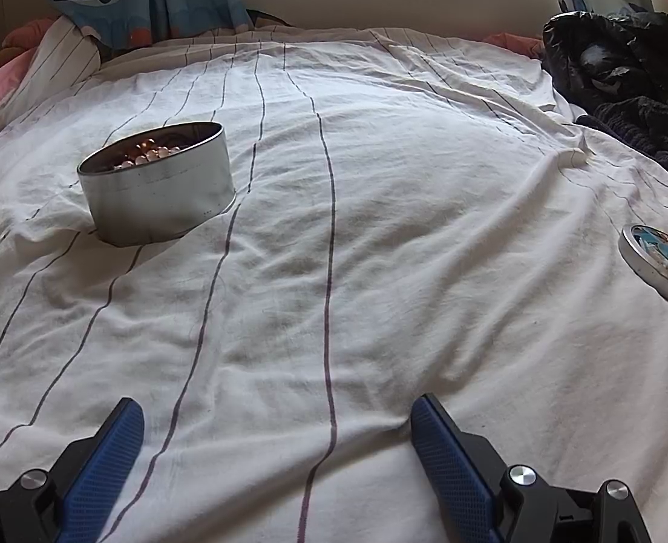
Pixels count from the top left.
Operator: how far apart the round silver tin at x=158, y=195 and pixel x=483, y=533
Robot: 20.3 centimetres
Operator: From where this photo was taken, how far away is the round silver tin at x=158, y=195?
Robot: 18.4 centimetres
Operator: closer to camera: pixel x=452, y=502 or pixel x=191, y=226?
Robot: Pixel x=452, y=502
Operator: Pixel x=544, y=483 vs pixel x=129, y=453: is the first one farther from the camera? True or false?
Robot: False
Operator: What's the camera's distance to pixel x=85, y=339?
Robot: 13.2 centimetres
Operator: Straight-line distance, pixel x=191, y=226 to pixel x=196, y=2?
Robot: 92.7 centimetres
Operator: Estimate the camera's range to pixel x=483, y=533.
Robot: 6.3 centimetres
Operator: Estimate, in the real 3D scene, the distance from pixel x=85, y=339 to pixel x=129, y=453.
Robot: 6.8 centimetres
